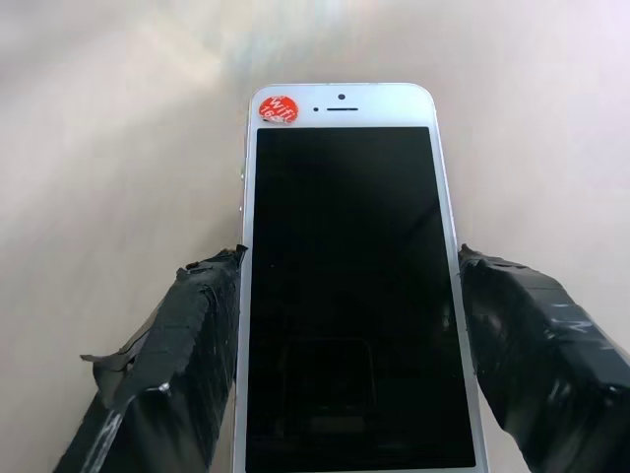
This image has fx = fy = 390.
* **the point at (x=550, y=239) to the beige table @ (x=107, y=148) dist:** 15.1 centimeters
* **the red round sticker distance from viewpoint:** 12.5 centimeters
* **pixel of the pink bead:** No pink bead in view
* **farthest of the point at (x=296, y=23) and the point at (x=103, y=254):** The point at (x=296, y=23)
